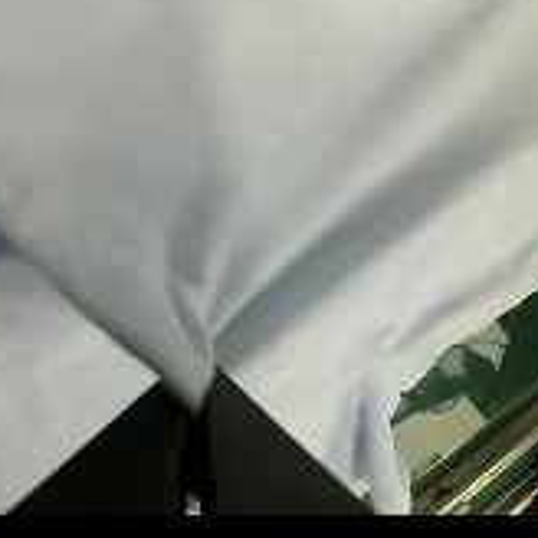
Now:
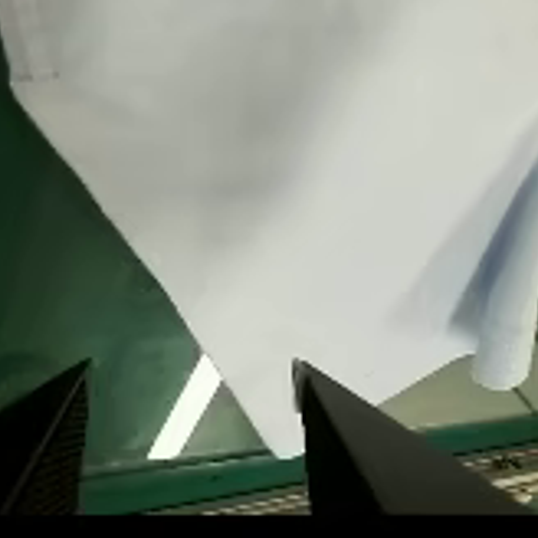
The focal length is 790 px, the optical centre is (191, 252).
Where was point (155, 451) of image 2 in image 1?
out of view
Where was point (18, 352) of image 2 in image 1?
out of view
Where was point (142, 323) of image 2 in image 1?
out of view
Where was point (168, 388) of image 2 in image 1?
out of view
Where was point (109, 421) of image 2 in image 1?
out of view
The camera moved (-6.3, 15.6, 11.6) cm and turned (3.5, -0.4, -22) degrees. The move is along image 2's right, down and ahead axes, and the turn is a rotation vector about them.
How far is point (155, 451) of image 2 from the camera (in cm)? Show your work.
Match in image 1: out of view, so can't triangulate
Depth by eye ≈ 30.5 cm
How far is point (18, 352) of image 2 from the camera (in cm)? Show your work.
Match in image 1: out of view, so can't triangulate
Depth by eye ≈ 24.1 cm
